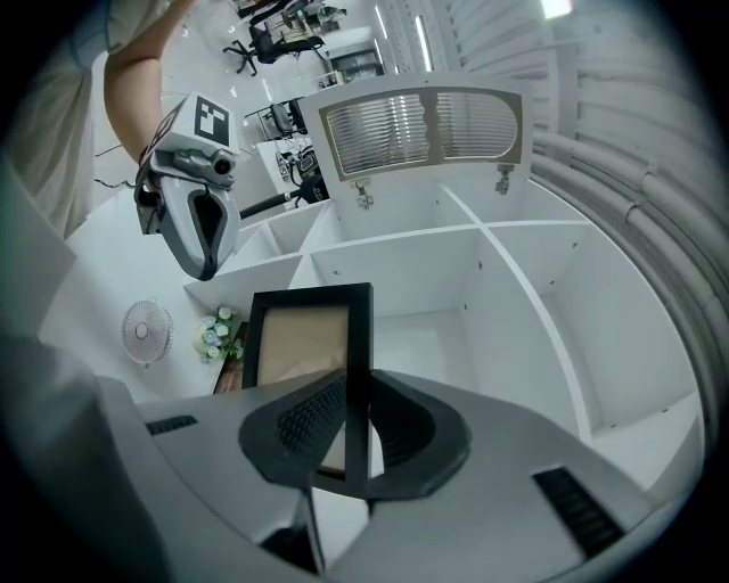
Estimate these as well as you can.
(1) Checking: how far is pixel 400,136 from pixel 289,226, in millimeters? Roughly is fine.
Solution: 447 millimetres.
(2) Looking at this photo, what's the depth of pixel 420,319, in millimeters? Roughly is fine.
Solution: 433 millimetres.
(3) Need the camera-distance difference: pixel 289,226 minus pixel 400,136. Answer in millimeters. Roughly is fine.
Solution: 197 millimetres.
(4) how far away is pixel 428,169 from the camera in this shot
Answer in millimeters. Roughly is fine.
Solution: 417 millimetres.
